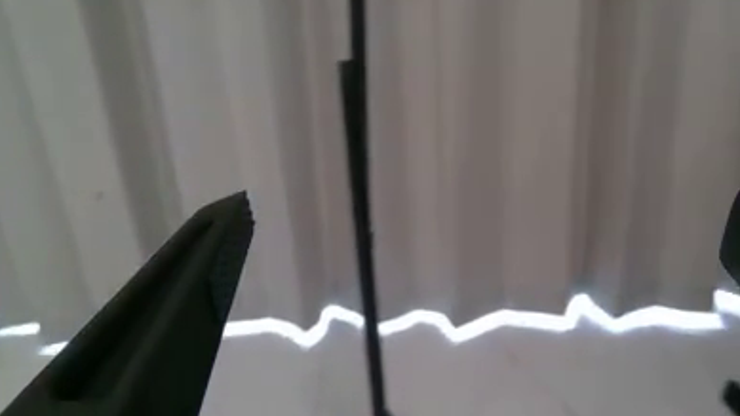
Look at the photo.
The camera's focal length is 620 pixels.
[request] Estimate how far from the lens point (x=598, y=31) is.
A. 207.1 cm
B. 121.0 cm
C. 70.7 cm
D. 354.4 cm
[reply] B.
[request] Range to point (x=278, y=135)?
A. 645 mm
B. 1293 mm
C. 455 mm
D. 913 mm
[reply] B.
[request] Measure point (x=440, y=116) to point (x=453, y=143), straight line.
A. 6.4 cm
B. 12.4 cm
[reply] A.
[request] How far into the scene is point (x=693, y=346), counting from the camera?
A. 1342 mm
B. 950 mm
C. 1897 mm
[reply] A.
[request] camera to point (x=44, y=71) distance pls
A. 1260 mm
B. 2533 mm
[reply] A.
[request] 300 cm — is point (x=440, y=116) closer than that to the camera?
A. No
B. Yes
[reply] B.
